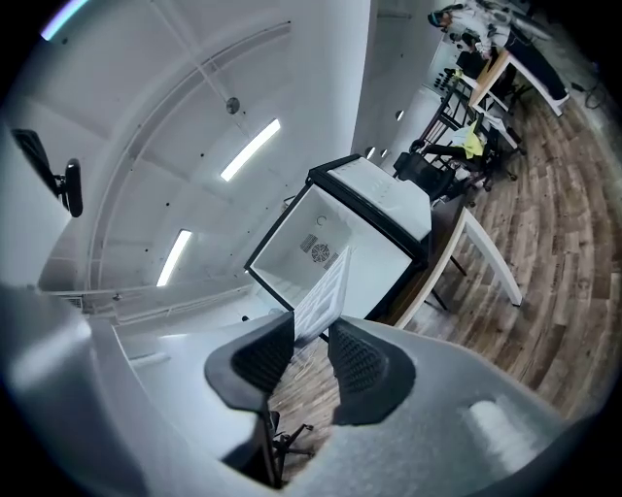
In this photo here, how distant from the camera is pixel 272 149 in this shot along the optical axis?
2462 millimetres

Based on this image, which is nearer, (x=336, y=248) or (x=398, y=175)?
(x=336, y=248)

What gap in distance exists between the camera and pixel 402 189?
1.667 ft

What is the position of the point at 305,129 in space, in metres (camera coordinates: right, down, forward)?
(-0.109, -2.344, 2.556)

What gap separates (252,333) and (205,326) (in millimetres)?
4264

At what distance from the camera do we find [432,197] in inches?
58.37

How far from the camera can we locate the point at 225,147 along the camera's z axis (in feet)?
6.366

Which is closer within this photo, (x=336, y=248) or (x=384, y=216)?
(x=384, y=216)

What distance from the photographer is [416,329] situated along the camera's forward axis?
1001mm

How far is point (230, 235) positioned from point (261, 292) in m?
2.441

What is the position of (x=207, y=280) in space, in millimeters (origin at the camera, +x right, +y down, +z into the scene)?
(-2928, 1026, 3589)

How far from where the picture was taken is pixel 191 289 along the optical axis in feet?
9.659

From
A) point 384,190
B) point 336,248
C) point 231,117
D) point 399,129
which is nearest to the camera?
point 384,190

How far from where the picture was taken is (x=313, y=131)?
2710 millimetres

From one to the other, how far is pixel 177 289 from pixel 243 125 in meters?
3.644

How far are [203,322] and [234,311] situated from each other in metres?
1.070

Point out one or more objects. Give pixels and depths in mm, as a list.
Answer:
- fridge (330, 243): 647 mm

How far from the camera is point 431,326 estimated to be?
872 mm
